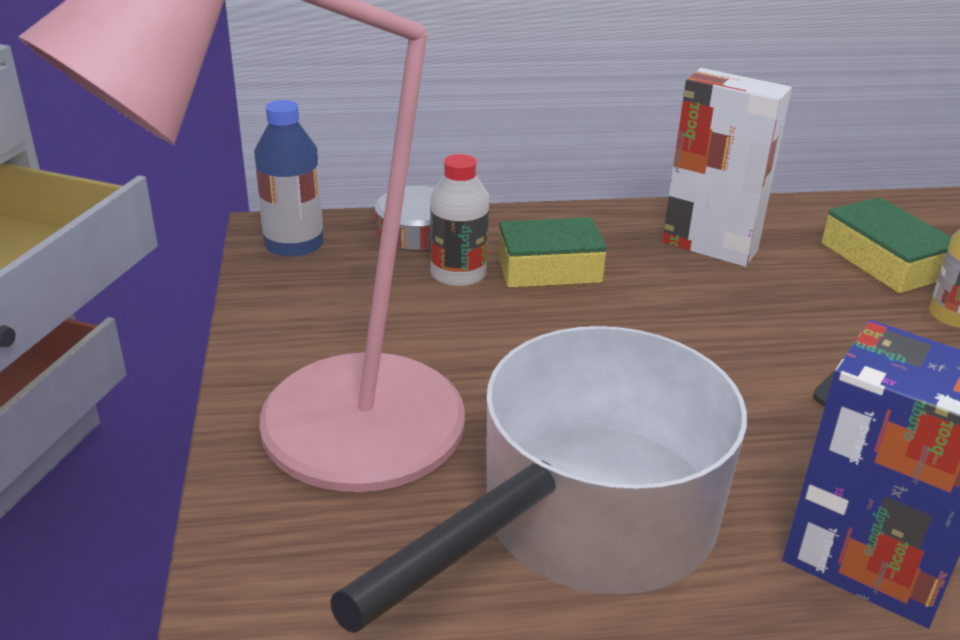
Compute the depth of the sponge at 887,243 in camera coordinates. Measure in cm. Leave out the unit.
96.0
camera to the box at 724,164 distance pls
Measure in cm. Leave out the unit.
95.5
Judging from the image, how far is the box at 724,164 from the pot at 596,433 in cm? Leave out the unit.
33.2
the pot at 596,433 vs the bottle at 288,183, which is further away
bottle
